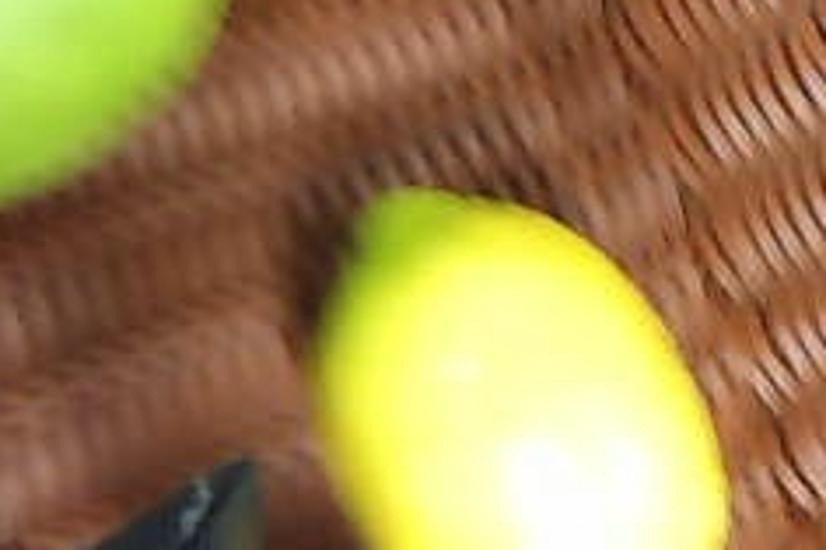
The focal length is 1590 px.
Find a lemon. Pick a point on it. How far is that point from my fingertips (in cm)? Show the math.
Where the fingertips would meet: at (631, 509), depth ~ 13.3 cm
Lemon: at (519, 429), depth ~ 23.3 cm
Ahead = object depth - fingertip depth = 23.3 - 13.3 = 10.0 cm
Right of the fingertips ~ -1.6 cm
Down from the fingertips ~ 0.8 cm
Straight-line distance = sqrt(ahead**2 + right**2 + down**2) = sqrt(10.0**2 + (-1.6)**2 + 0.8**2) = 10.2 cm
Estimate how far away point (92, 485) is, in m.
0.264
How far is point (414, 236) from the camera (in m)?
0.248
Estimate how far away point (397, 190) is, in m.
0.288
